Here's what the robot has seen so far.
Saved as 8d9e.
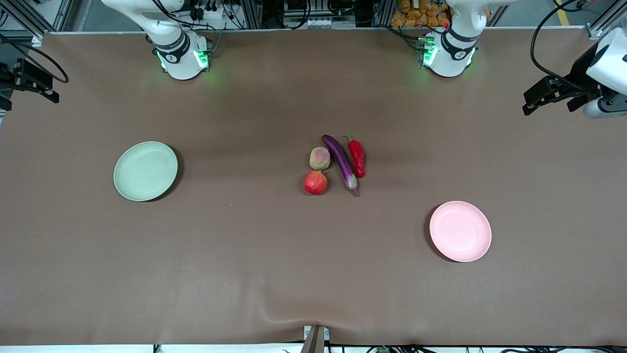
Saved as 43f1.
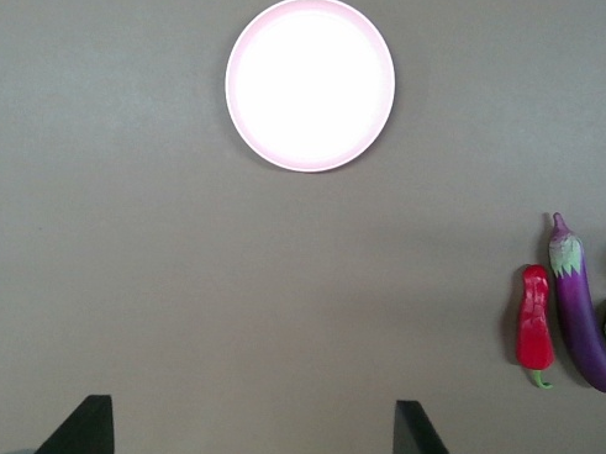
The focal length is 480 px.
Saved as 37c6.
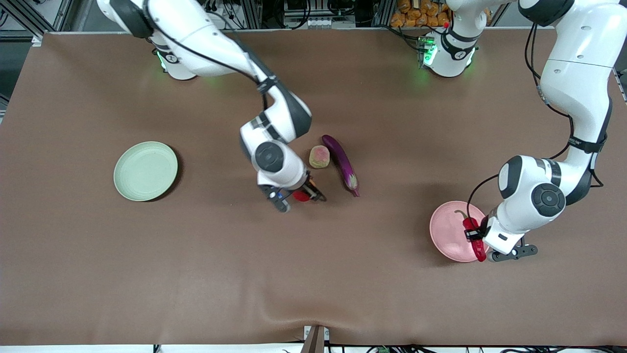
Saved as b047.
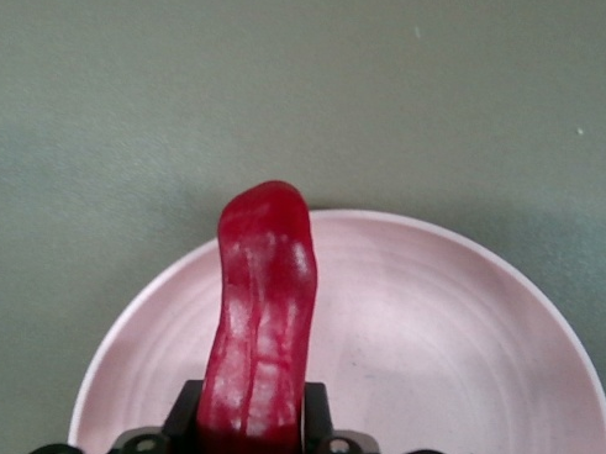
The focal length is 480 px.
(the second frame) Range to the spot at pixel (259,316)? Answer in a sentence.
As far as I can tell, the spot at pixel (259,316) is 63.2 centimeters from the camera.
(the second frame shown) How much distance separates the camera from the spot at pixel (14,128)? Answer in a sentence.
From where the picture was taken, the spot at pixel (14,128) is about 59.3 centimeters away.
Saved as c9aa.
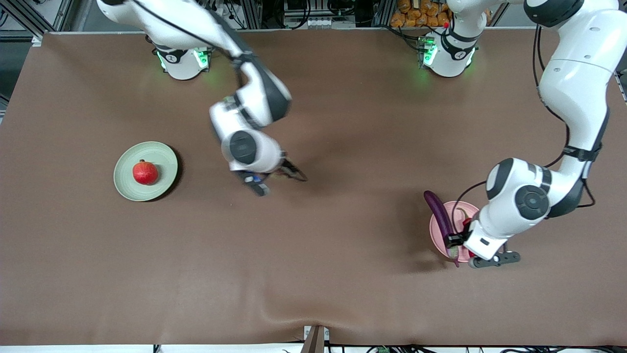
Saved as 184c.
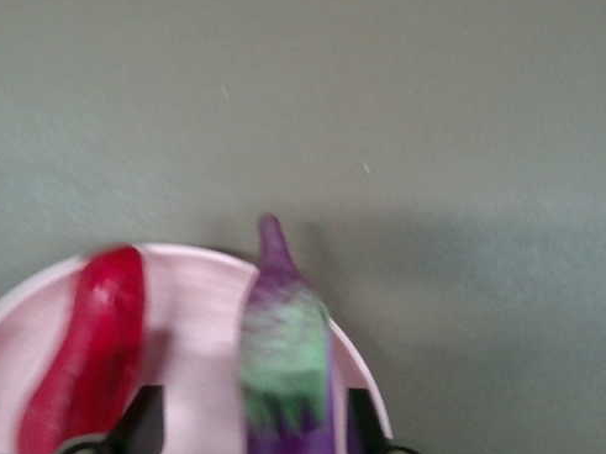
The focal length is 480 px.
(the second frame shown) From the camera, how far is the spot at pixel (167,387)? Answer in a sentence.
Relative to the camera, the spot at pixel (167,387) sits at a depth of 64.3 centimeters.
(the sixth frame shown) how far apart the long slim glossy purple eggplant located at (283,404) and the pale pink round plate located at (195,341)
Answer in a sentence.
The vector from the long slim glossy purple eggplant located at (283,404) to the pale pink round plate located at (195,341) has a length of 8.9 centimeters.
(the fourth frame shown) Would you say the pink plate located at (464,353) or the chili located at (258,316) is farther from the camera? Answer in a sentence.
Between the chili located at (258,316) and the pink plate located at (464,353), the one that lies farther from the camera is the pink plate.
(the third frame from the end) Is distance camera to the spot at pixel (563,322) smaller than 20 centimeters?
yes
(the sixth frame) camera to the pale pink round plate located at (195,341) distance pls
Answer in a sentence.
Along the camera's viewing axis, the pale pink round plate located at (195,341) is 21.8 centimeters out.
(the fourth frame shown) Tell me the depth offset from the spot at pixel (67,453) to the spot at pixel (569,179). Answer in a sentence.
The additional distance from the camera to the spot at pixel (569,179), beyond the spot at pixel (67,453), is 9.1 centimeters.
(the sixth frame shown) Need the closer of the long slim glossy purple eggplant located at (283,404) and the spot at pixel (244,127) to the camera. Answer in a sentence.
Of the long slim glossy purple eggplant located at (283,404) and the spot at pixel (244,127), the one in front from the camera's view is the long slim glossy purple eggplant located at (283,404).
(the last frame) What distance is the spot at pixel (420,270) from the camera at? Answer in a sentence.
The photo places the spot at pixel (420,270) at a depth of 23.3 centimeters.
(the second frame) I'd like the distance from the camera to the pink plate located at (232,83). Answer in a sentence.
The camera depth at the pink plate located at (232,83) is 57.1 centimeters.
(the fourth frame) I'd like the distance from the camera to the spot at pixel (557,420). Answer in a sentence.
From the lens, the spot at pixel (557,420) is about 18.4 centimeters away.
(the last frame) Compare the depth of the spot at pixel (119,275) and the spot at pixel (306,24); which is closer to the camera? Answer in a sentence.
Weighing the spot at pixel (119,275) against the spot at pixel (306,24) for camera distance, the nearer is the spot at pixel (119,275).
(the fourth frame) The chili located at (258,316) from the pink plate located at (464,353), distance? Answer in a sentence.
Going straight from the chili located at (258,316) to the pink plate located at (464,353) covers 10.5 centimeters.
